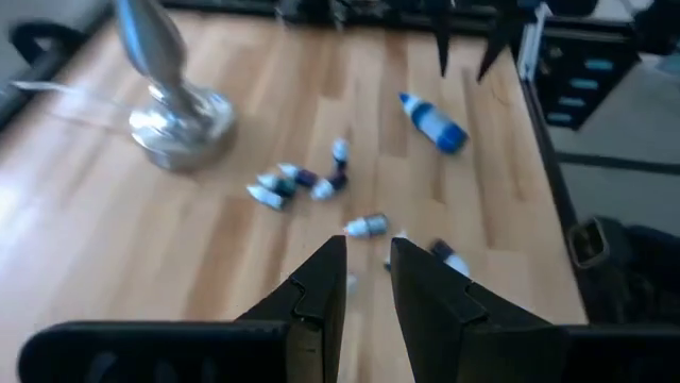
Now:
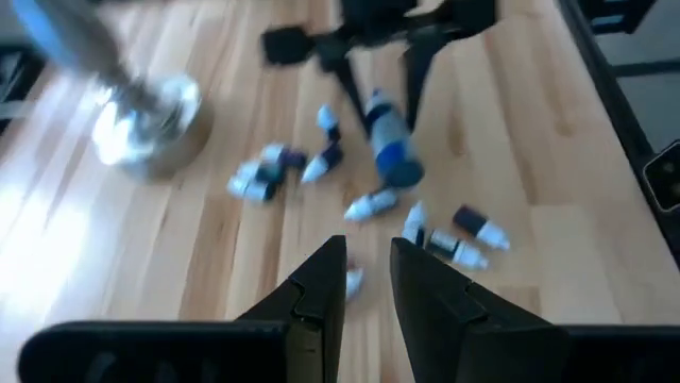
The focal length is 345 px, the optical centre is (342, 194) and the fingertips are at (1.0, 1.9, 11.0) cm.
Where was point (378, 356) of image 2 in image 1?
[356, 364]
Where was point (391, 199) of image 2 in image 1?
[383, 224]
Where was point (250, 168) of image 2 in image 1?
[265, 180]
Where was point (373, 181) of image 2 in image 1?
[369, 207]
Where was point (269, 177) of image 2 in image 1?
[282, 190]
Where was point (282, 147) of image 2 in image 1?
[296, 166]
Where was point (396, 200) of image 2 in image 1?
[386, 226]
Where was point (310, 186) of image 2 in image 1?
[317, 204]
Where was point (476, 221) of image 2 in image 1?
[446, 253]
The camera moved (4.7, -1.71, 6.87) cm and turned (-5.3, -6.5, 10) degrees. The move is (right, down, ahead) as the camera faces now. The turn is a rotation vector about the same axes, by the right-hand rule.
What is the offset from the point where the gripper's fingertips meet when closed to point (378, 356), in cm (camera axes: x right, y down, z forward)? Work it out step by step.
Same point in image 1: (356, 364)
Lens distortion: small
Without the rotation = (356, 364) rotated by (5.3, 6.5, -10) degrees = (420, 320)
Parallax in x = 420 − 378 = 42 px
Pixels from centre = 420 − 342 = 78 px
Depth = (focal length × move right − pixels from centre × move ahead) / parallax = (345 × 4.7 − 78 × 6.87) / 42 = (1621.5 − 535.86) / 42 = 1085.64 / 42 = 25.8 cm
Right of the camera = (x − centre x) × depth / focal length = (378 − 342) × 25.8 / 345 = 2.7 cm
Down from the camera = (y − centre y) × depth / focal length = (356 − 194) × 25.8 / 345 = 12.1 cm
Offset = (right, down, depth) − fingertips = (2.7, 12.1, 25.8) − (1.0, 1.9, 11.0) = (1.7, 10.2, 14.8) cm
If I closed now, would that point be between the fingertips? no
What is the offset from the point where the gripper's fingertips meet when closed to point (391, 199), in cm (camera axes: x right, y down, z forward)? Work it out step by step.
Same point in image 1: (383, 224)
Lens distortion: small
Without the rotation = (383, 224) rotated by (5.3, 6.5, -10) degrees = (425, 181)
Parallax in x = 425 − 391 = 34 px
Pixels from centre = 425 − 342 = 83 px
Depth = (focal length × move right − pixels from centre × move ahead) / parallax = (345 × 4.7 − 83 × 6.87) / 34 = (1621.5 − 570.21) / 34 = 1051.29 / 34 = 30.9 cm
Right of the camera = (x − centre x) × depth / focal length = (391 − 342) × 30.9 / 345 = 4.4 cm
Down from the camera = (y − centre y) × depth / focal length = (199 − 194) × 30.9 / 345 = 0.4 cm
Offset = (right, down, depth) − fingertips = (4.4, 0.4, 30.9) − (1.0, 1.9, 11.0) = (3.4, -1.5, 19.9) cm
If I closed now, would that point be between the fingertips? no
